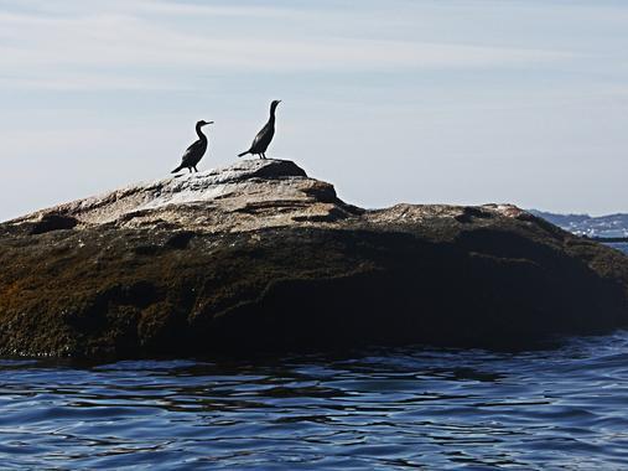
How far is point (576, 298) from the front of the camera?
17169 mm

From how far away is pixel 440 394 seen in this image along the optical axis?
11.9m

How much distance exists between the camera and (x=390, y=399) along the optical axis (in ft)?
38.3

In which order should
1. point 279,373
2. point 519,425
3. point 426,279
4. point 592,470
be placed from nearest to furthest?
point 592,470
point 519,425
point 279,373
point 426,279

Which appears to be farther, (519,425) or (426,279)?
(426,279)

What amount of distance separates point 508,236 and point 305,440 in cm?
845

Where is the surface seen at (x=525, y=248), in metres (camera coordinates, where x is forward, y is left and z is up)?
(17.39, -2.86, -0.18)

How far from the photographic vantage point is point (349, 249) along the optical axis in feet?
51.8

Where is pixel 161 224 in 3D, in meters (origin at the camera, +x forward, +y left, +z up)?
(16.55, 2.01, 0.14)

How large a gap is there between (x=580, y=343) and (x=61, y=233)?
22.7ft

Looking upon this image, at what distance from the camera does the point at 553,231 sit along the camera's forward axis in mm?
18878

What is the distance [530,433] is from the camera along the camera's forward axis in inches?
396

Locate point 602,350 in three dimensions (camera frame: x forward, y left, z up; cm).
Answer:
(1508, -337, -134)

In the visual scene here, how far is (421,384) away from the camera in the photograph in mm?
12479

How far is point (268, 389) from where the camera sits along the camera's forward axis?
1207cm

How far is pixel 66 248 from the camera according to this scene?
16189mm

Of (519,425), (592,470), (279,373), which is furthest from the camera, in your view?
(279,373)

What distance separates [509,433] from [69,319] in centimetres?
626

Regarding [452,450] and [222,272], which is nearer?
[452,450]

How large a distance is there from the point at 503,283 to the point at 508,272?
0.20m

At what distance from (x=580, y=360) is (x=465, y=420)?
3.99 metres

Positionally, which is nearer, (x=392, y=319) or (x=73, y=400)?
(x=73, y=400)

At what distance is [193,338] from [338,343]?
171 centimetres
